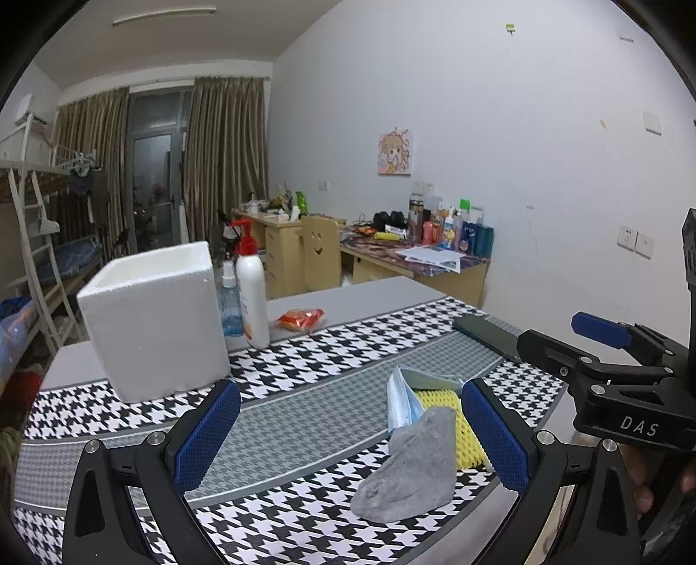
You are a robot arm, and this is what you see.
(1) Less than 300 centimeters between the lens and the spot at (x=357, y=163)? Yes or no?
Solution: Yes.
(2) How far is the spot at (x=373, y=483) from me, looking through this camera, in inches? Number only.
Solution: 7.5
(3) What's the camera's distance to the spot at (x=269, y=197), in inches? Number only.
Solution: 134.1
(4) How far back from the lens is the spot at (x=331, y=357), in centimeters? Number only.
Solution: 39.5
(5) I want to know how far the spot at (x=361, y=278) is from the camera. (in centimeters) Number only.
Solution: 111.5
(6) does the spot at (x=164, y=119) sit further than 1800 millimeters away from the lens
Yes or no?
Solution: Yes.
